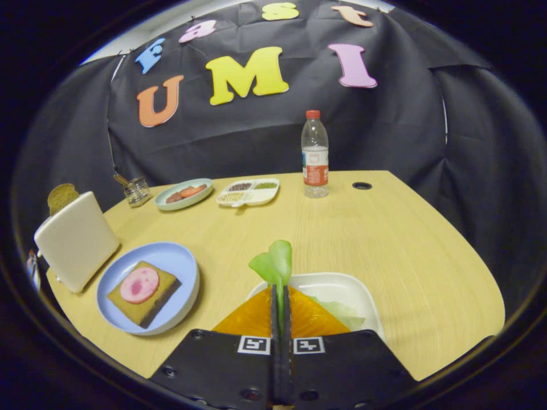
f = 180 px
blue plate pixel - (169, 259)
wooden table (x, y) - (403, 239)
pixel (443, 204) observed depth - 56.9 centimeters
